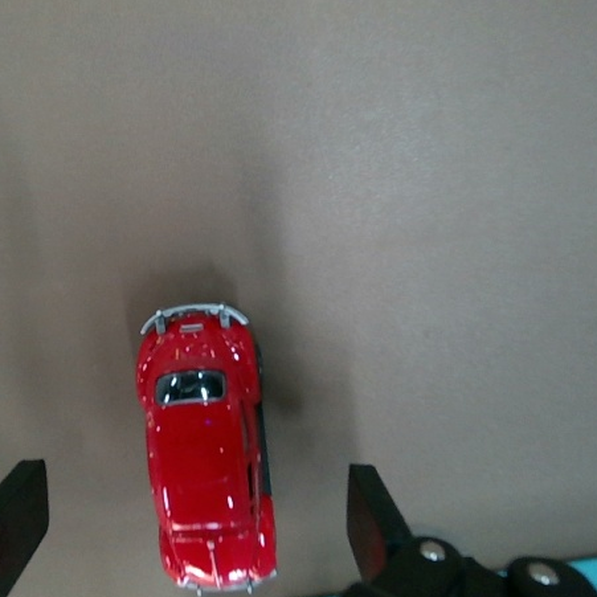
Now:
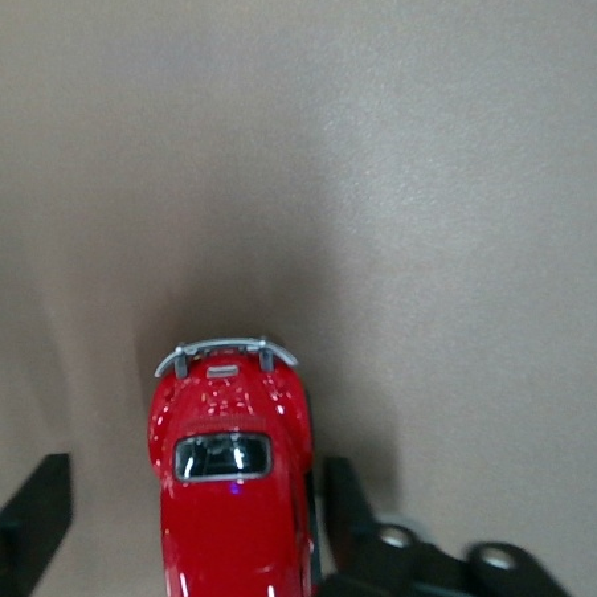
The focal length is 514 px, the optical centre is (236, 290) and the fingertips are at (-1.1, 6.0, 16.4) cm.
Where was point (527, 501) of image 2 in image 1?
[426, 427]
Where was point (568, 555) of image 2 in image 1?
[455, 468]
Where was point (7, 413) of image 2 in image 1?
[25, 369]
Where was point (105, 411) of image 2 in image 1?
[102, 364]
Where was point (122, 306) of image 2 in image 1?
[115, 280]
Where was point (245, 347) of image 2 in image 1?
[209, 310]
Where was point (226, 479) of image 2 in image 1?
[194, 402]
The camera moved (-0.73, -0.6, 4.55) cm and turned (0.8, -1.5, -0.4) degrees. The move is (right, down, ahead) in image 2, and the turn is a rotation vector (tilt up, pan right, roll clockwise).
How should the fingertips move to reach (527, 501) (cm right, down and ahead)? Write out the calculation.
In image 1: (426, 427)
Lens distortion: small
Without the rotation = (426, 427) rotated by (-0.8, 1.5, 0.4) degrees = (441, 438)
Disparity in x = 441 - 527 = -86 px
Pixels from centre = 441 - 236 = 205 px
Depth = (focal length * move right - pixels from centre * move ahead) / disparity = (514 * (-0.73) - 205 * 4.55) / (-86) = (-375.22 - 932.75) / (-86) = -1307.97 / (-86) = 15.2 cm
Right of the camera = (x - centre x) * depth / focal length = (527 - 236) * 15.2 / 514 = 8.6 cm
Down from the camera = (y - centre y) * depth / focal length = (501 - 290) * 15.2 / 514 = 6.2 cm
Offset = (right, down, depth) - fingertips = (8.6, 6.2, 15.2) - (-1.1, 6.0, 16.4) = (9.7, 0.2, -1.2) cm
Between the fingers? no
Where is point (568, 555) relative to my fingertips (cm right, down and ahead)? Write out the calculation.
In image 1: (455, 468)
Lens distortion: small
Without the rotation = (455, 468) rotated by (-0.8, 1.5, 0.4) degrees = (471, 480)
Disparity in x = 471 - 568 = -97 px
Pixels from centre = 471 - 236 = 235 px
Depth = (focal length * move right - pixels from centre * move ahead) / disparity = (514 * (-0.73) - 235 * 4.55) / (-97) = (-375.22 - 1069.25) / (-97) = -1444.47 / (-97) = 14.9 cm
Right of the camera ≈ 9.8 cm
Down from the camera ≈ 7.8 cm
Offset = (right, down, depth) - fingertips = (9.8, 7.8, 14.9) - (-1.1, 6.0, 16.4) = (10.9, 1.8, -1.5) cm
Between the fingers? no
